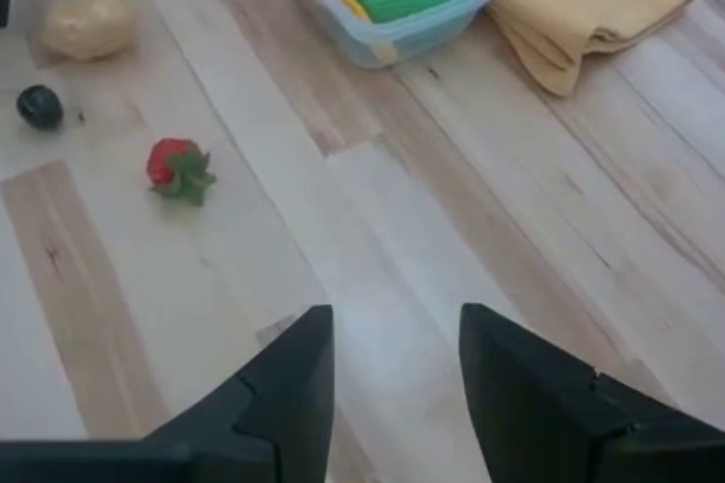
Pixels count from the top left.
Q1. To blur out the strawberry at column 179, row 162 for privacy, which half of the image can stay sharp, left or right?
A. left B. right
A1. B. right

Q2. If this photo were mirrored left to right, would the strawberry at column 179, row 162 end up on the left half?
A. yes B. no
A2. B. no

